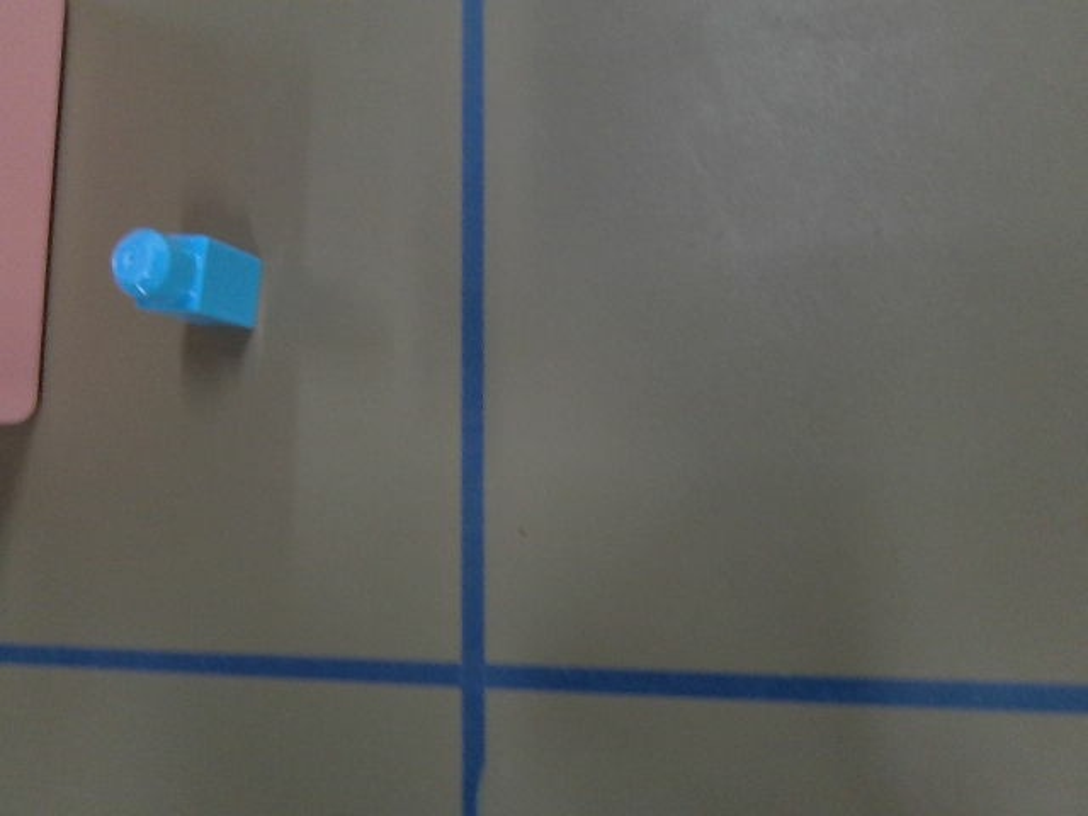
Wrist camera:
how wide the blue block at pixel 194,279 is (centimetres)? My estimate is 3.4 centimetres.
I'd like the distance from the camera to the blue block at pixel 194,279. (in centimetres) Approximately 31.6 centimetres.
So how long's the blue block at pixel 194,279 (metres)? It's about 0.061 metres long.
